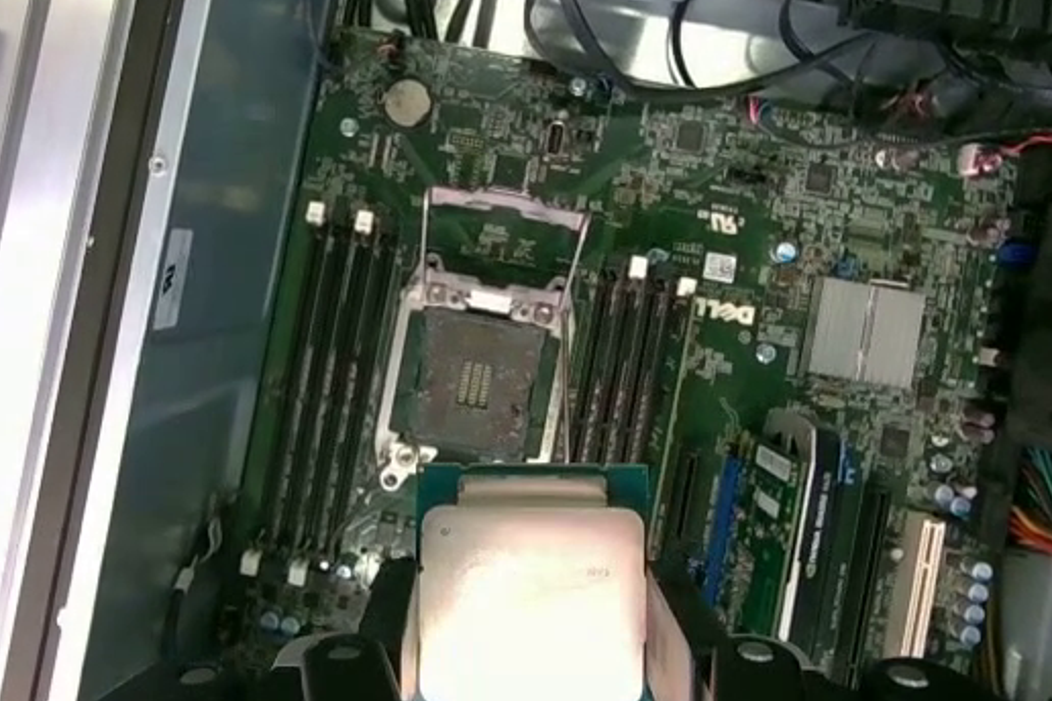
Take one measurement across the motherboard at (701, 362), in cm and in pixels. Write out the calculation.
Physical size ≈ 30.5 cm
Edges: (270, 345), (977, 373)
Apparent size = sqrt((977 - 270)^2 + (373 - 345)^2) = 708 px
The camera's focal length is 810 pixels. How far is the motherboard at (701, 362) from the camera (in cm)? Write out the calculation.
Depth = focal length * physical size / apparent size = 810 * 30.5 / 708 = 34.9 cm
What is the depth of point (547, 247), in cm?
35.0
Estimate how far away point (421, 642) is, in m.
0.152
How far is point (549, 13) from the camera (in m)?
0.365
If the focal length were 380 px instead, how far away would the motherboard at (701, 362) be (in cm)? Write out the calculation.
Depth = focal length * physical size / apparent size = 380 * 30.5 / 708 = 16.4 cm
